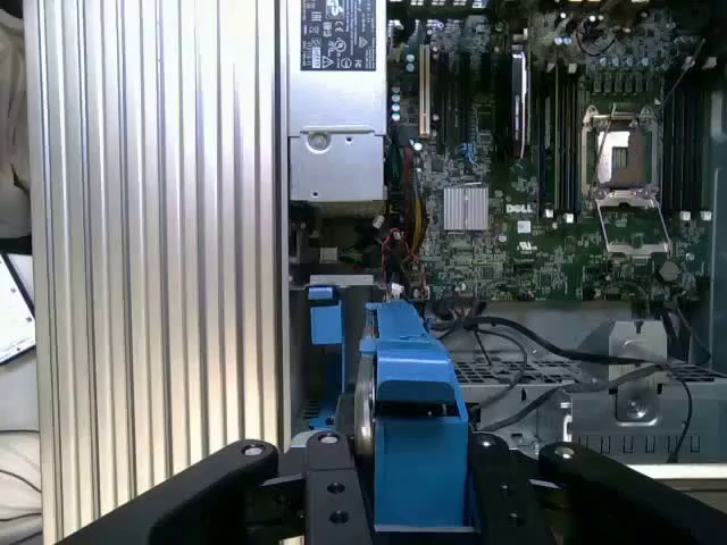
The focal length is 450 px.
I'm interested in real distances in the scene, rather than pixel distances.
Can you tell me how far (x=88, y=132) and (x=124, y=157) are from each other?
4.5cm

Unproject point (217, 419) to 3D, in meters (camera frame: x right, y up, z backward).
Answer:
(-0.158, -0.152, -0.480)

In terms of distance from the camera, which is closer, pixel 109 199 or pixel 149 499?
pixel 149 499

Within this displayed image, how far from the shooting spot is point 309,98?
298 mm

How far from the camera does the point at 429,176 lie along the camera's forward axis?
0.44 m

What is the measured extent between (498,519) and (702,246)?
483mm

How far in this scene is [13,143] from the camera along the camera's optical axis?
0.49 metres

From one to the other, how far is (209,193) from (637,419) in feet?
1.48

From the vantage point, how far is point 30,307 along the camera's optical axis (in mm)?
563

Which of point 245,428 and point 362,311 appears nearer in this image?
point 362,311

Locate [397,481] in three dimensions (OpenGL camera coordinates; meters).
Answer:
(0.008, -0.048, -0.106)

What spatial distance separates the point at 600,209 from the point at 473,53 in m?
0.20

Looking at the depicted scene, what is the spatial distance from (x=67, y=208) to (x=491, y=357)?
46.9 cm

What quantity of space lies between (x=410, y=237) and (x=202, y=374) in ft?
0.88

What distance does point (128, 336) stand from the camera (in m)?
0.48

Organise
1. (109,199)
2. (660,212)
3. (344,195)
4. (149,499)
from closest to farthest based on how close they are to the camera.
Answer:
(149,499)
(344,195)
(660,212)
(109,199)

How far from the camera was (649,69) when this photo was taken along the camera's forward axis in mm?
439

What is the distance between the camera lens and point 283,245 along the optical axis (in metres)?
0.30

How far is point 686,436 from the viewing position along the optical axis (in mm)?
370

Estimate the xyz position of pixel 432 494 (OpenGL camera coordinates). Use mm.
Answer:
(16, -51, -106)

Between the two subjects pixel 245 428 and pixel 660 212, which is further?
pixel 245 428

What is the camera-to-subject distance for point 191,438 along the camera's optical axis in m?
0.48

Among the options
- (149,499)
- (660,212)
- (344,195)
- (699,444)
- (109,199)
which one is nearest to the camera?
(149,499)
